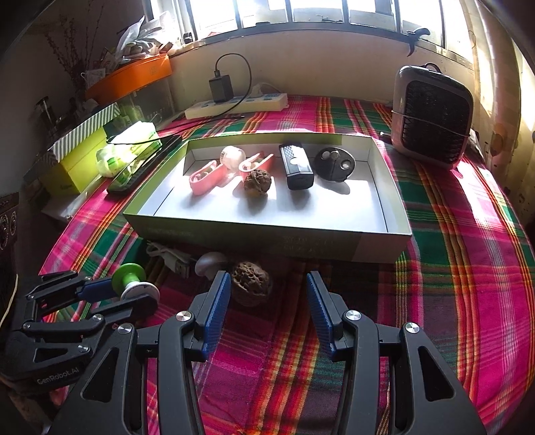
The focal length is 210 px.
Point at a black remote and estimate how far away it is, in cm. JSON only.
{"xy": [300, 175], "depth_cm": 18.9}
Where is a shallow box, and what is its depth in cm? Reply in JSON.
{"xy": [355, 219], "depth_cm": 17.1}
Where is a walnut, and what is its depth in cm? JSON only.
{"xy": [251, 281], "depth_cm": 12.0}
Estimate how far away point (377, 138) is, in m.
0.276
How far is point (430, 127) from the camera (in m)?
0.175
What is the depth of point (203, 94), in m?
0.522
